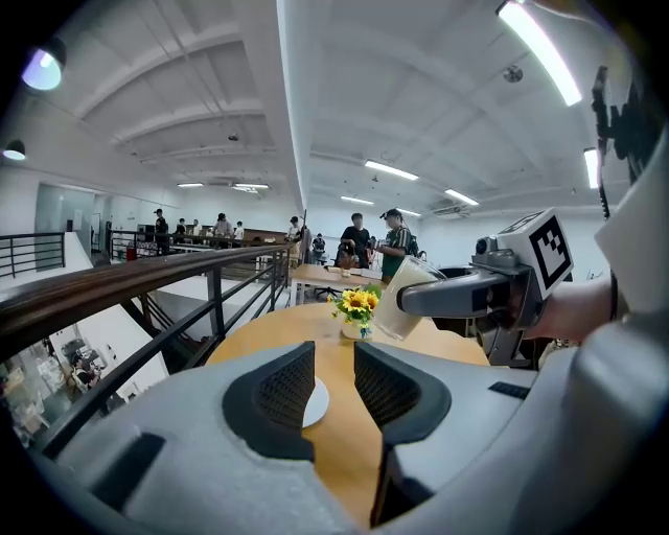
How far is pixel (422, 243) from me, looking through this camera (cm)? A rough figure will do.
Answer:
618 cm
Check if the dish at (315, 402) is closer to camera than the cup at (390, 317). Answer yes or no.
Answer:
no
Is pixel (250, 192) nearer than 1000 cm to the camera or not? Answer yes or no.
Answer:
yes
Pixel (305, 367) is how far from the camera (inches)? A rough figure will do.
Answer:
3 in
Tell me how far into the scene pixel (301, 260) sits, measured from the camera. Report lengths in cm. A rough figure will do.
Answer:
282 cm
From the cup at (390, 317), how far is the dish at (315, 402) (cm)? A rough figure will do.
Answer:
27 cm
